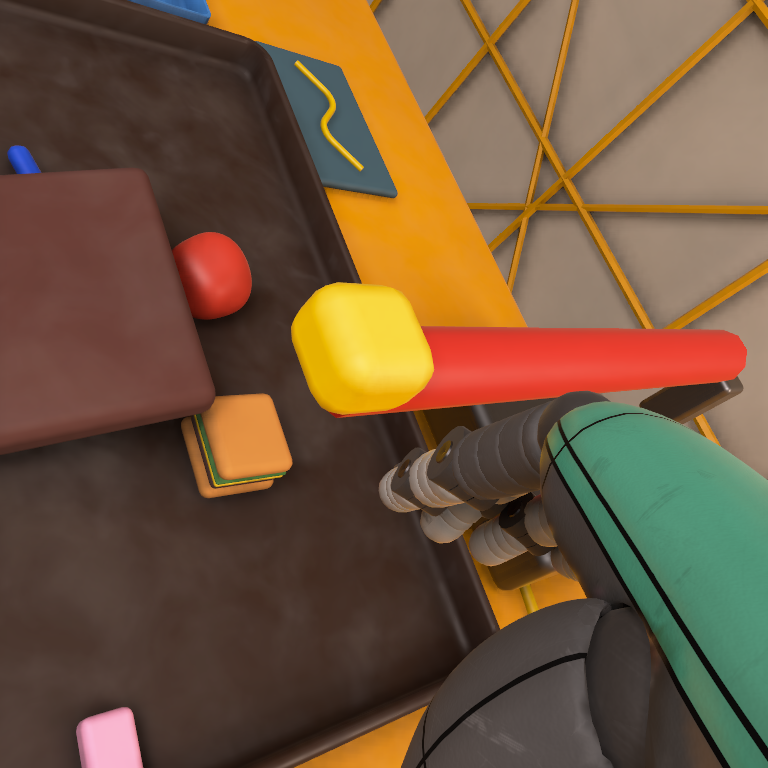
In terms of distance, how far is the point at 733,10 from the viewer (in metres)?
1.315

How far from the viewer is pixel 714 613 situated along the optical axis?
8.3 cm

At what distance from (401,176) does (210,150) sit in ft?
0.702

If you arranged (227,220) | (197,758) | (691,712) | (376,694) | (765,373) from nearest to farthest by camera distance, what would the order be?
(691,712), (197,758), (376,694), (227,220), (765,373)

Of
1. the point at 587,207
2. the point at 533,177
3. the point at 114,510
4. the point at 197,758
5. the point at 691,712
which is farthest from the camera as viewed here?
the point at 533,177

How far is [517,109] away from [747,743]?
175.9 cm

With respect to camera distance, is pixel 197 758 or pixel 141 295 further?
pixel 141 295

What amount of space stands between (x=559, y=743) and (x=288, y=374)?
0.395m

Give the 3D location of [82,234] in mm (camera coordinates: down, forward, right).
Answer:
(-77, 379, -155)

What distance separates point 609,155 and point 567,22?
0.296 meters

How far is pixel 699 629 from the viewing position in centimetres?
8.3

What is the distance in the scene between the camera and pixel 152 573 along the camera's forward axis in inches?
14.14

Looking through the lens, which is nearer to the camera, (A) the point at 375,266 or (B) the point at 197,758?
(B) the point at 197,758

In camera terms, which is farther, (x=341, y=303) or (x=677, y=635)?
(x=341, y=303)

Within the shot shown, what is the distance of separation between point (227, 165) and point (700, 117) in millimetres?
1138

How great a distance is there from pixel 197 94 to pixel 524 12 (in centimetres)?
133.9

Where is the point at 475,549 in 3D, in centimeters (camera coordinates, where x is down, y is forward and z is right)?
(5.1, 22.5, 2.8)

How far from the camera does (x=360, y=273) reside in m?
0.583

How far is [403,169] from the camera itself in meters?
0.699

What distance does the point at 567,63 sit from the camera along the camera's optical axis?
5.169 ft

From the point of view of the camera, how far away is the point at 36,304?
0.354m

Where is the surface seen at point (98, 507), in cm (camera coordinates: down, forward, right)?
(6.0, 35.9, -13.9)

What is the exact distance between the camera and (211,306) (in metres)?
0.434
